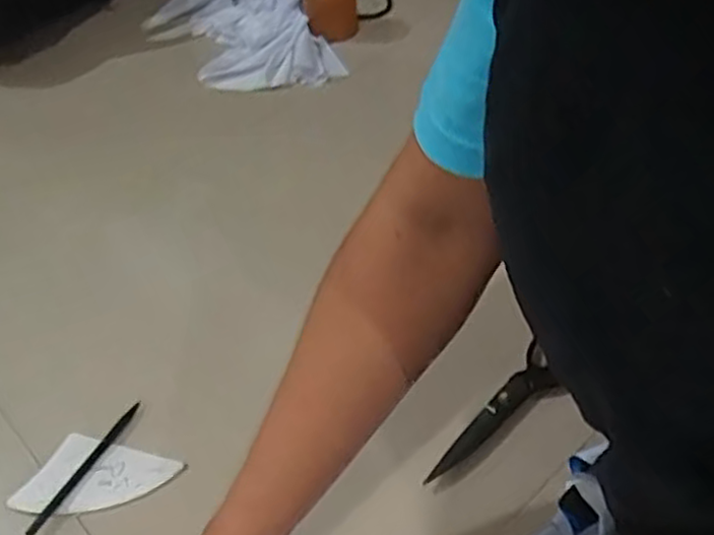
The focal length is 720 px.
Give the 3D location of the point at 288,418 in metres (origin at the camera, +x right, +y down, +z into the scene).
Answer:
(-0.041, 0.091, 0.426)

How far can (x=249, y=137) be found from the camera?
1.07 m

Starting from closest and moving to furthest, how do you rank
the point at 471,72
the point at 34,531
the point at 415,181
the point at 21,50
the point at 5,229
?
the point at 471,72
the point at 415,181
the point at 34,531
the point at 5,229
the point at 21,50

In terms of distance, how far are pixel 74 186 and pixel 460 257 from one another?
76.6cm

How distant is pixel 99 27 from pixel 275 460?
102.5cm

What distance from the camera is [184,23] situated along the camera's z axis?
123.2cm

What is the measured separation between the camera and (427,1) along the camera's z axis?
4.024 ft

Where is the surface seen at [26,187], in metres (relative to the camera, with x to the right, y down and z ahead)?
(-0.474, -0.115, 1.025)

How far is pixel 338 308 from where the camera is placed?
1.391 ft

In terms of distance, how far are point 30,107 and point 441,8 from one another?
67.3 centimetres

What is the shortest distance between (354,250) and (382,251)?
0.056 ft

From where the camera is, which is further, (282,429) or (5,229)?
(5,229)

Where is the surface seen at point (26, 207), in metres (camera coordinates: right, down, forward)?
(-0.476, -0.086, 1.028)

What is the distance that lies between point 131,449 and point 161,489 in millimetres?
47

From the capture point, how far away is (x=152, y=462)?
590 mm

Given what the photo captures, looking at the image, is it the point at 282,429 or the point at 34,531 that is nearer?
the point at 282,429

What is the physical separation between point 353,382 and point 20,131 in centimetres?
84.2

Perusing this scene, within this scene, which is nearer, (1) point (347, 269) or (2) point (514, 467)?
(1) point (347, 269)

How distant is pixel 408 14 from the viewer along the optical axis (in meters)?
1.21

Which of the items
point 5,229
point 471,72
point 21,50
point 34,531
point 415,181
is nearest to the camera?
point 471,72

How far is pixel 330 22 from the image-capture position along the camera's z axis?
110.6cm

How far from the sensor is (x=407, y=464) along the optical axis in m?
0.58

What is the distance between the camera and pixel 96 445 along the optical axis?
60.1 centimetres
